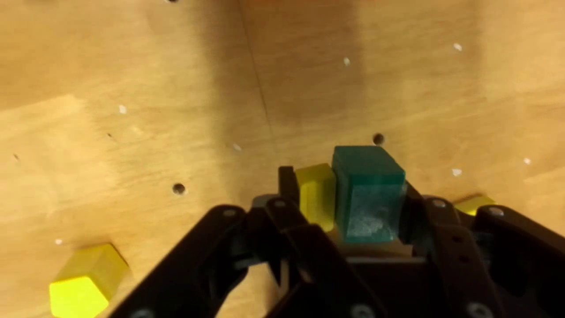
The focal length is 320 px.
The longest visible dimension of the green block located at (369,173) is 5 centimeters.
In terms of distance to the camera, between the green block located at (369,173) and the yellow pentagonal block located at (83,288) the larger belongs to the yellow pentagonal block.
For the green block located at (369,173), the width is 3 centimeters.
